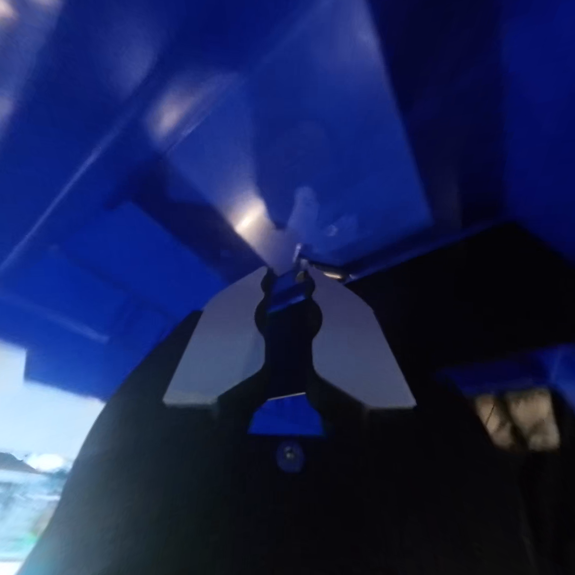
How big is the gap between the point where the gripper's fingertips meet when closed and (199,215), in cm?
6.6

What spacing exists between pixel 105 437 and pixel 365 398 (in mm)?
64

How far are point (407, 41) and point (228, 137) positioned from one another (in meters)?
0.08

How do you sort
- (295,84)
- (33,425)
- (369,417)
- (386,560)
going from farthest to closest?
(33,425) > (295,84) > (369,417) > (386,560)

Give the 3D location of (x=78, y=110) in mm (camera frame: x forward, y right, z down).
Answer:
(98, -85, -72)

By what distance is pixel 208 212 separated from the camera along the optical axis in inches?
5.89

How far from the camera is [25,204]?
0.10m

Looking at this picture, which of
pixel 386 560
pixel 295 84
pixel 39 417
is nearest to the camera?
pixel 386 560

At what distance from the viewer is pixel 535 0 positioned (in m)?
0.08

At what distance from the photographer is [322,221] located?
5.91 inches

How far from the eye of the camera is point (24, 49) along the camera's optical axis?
9.1 cm

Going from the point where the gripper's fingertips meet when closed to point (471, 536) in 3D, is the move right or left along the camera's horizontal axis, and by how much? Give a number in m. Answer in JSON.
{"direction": "right", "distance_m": 0.030}

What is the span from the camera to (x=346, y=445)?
51mm

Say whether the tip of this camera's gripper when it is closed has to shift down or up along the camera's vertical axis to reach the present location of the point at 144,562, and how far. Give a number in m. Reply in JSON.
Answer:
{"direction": "down", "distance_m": 0.052}

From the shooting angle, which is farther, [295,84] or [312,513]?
[295,84]

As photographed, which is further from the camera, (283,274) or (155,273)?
(283,274)

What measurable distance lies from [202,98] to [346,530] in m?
0.15

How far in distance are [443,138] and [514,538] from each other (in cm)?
14.0

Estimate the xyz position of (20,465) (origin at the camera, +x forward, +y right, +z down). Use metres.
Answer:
(1.854, -2.049, 1.366)

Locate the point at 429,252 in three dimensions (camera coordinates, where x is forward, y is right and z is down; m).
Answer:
(0.160, 0.094, -0.023)

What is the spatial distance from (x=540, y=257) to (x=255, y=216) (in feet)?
0.50

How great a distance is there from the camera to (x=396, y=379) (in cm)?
6.9

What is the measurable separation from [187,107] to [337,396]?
134 millimetres

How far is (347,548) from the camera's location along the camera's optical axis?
0.04 m

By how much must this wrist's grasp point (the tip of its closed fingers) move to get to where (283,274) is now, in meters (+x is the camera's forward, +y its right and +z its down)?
(0.040, -0.003, -0.001)

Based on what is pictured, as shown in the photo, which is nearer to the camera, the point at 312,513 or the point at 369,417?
the point at 312,513

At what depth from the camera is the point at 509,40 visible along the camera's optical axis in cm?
9.0
